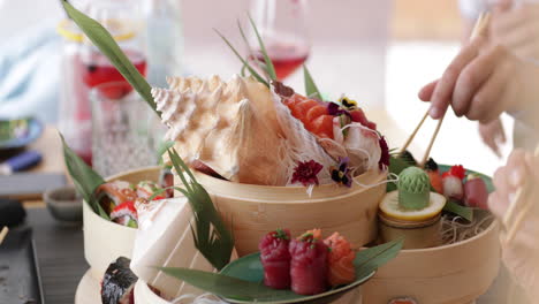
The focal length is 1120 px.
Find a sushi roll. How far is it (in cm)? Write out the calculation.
Location: (309, 265)
Edge pixels: (308, 233), (309, 294)
Size in the image = √((309 − 308)² + (294 − 233)²) = 61 px
Actual size ≈ 6.0 cm
Depth = focal length × actual size ÷ size in the image = 1120 × 6.0 ÷ 61 = 110.2 cm
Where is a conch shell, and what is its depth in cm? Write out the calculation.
Location: (225, 127)
Edge pixels: (152, 89), (286, 168)
Size in the image = √((286 − 152)² + (168 − 89)²) = 156 px
Actual size ≈ 16.9 cm
Depth = focal length × actual size ÷ size in the image = 1120 × 16.9 ÷ 156 = 121.3 cm
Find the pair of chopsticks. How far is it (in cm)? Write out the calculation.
Location: (473, 35)
Edge pixels: (419, 166), (487, 12)
Size in the image = √((487 − 419)² + (166 − 12)²) = 168 px
Actual size ≈ 21.2 cm
Depth = focal length × actual size ÷ size in the image = 1120 × 21.2 ÷ 168 = 141.3 cm
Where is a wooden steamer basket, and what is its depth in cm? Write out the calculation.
Location: (297, 209)
Edge pixels: (175, 181), (376, 209)
Size in the image = √((376 − 175)² + (209 − 181)²) = 203 px
Actual size ≈ 21.9 cm
Depth = focal length × actual size ÷ size in the image = 1120 × 21.9 ÷ 203 = 120.8 cm
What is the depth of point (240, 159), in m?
1.20
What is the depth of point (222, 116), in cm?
122.2
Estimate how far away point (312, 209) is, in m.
1.21
